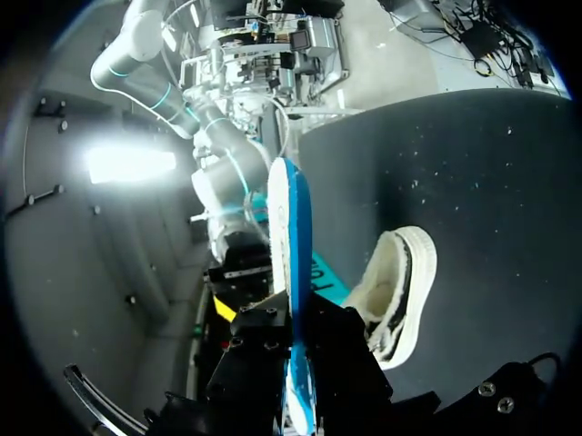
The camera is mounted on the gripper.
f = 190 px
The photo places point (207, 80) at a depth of 3.8 ft.
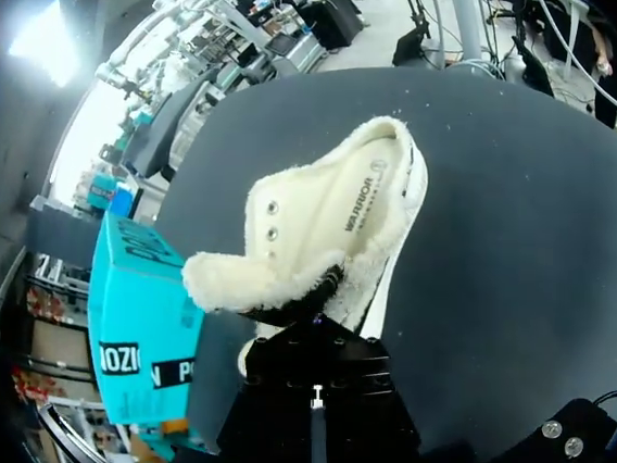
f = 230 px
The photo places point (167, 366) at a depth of 0.8 ft.
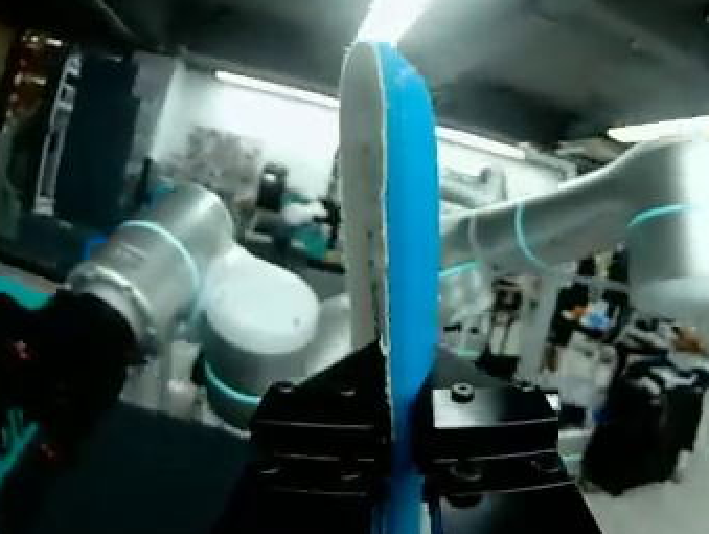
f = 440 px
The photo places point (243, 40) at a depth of 14.5 ft.
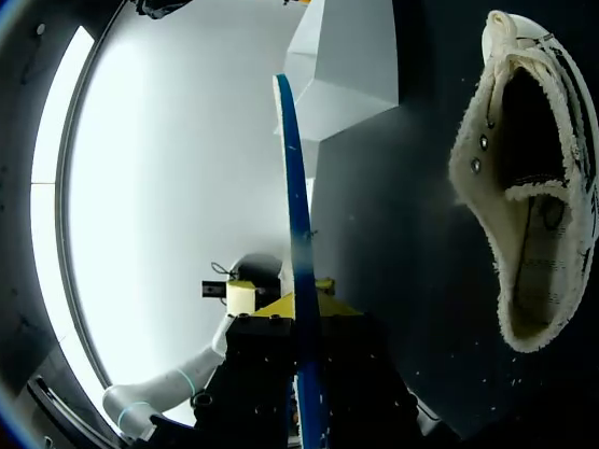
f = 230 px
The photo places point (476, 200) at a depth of 0.3 ft.
